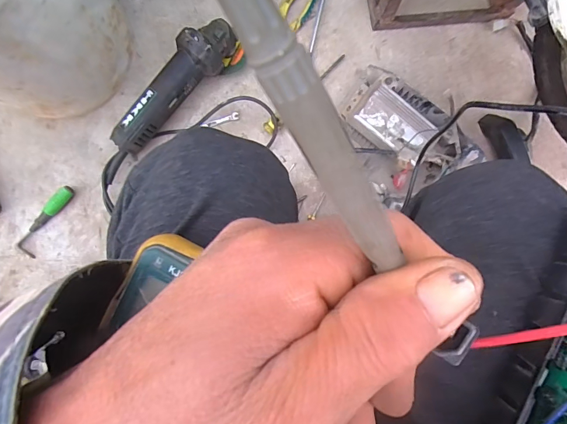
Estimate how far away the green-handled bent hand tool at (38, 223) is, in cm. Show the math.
Edge pixels: (67, 185), (24, 253)
Physical size across the line of sight ≈ 14.0 cm
Size in pixels = √((67 − 24)² + (253 − 185)²) = 80 px
Focal length ≈ 360 px
Distance from the camera = focal length × physical size ÷ size in pixels = 360 × 14.0 ÷ 80 = 63.0 cm
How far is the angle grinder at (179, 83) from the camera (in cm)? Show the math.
Edge pixels: (223, 19), (131, 154)
Physical size across the line of sight ≈ 27.2 cm
Size in pixels = √((223 − 131)² + (154 − 19)²) = 163 px
Distance from the camera = focal length × physical size ÷ size in pixels = 360 × 27.2 ÷ 163 = 60.1 cm
